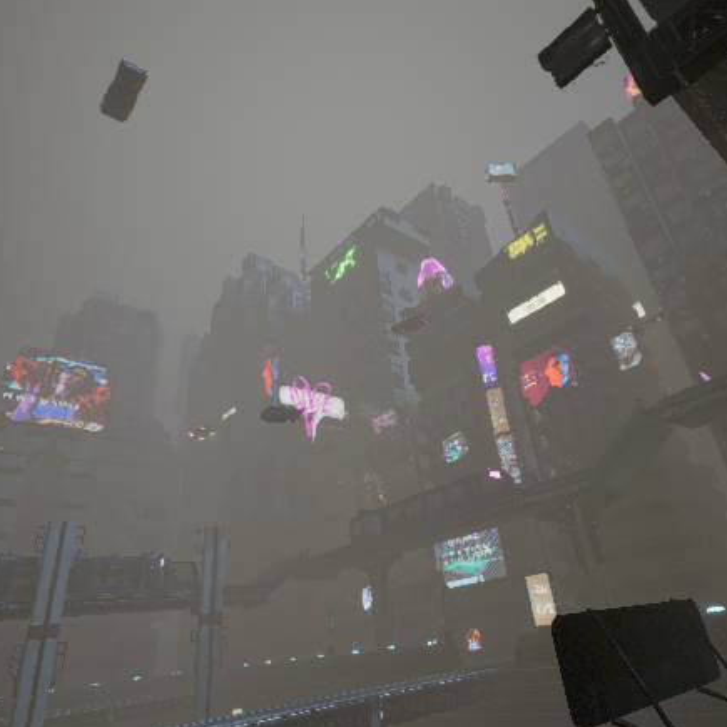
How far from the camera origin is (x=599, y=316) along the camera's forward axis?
5829cm

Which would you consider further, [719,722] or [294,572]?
[294,572]

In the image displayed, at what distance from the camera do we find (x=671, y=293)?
47.3 meters

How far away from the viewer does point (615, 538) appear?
4786cm

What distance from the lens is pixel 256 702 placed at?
67.5 m

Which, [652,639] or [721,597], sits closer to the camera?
[652,639]

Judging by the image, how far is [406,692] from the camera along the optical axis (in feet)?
121

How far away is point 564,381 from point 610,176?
22.7 metres

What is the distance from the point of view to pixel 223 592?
56429mm

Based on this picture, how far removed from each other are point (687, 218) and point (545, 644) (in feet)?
130

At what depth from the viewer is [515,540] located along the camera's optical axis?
5852cm

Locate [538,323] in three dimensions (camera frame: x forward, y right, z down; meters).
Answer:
(60.42, 20.40, -4.78)

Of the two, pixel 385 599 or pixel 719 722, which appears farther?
pixel 385 599

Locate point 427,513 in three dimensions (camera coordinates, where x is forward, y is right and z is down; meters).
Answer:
(52.87, 6.40, 14.50)

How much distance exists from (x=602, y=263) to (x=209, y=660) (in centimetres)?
6260

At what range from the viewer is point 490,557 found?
57.7 meters

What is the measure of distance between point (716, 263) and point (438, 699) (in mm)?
42520

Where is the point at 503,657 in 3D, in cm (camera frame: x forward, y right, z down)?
(5432, 1419, 2909)

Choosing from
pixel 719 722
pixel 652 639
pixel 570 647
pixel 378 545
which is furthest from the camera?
pixel 378 545

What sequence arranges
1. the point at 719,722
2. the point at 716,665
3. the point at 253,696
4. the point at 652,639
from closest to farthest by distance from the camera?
the point at 652,639 < the point at 716,665 < the point at 719,722 < the point at 253,696

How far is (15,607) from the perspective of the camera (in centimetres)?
4632

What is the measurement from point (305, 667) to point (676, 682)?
188 ft

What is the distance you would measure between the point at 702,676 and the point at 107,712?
7478cm
